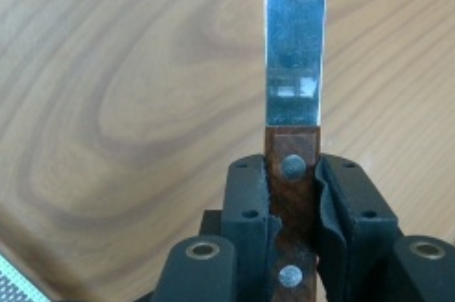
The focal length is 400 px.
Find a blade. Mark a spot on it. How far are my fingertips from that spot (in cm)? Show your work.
Where the fingertips would meet: at (299, 213), depth ≈ 11.2 cm
Blade: at (286, 109), depth ≈ 9.6 cm
Ahead = object depth - fingertip depth = 9.6 - 11.2 = -1.6 cm
Right of the fingertips ≈ -0.4 cm
Down from the fingertips ≈ -2.5 cm
Distance = √(ahead² + right² + down²) = √((-1.6)² + (-0.4)² + (-2.5)²) = 3.0 cm
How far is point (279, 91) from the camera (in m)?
0.094
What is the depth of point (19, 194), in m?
0.133
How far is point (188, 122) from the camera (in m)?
0.153
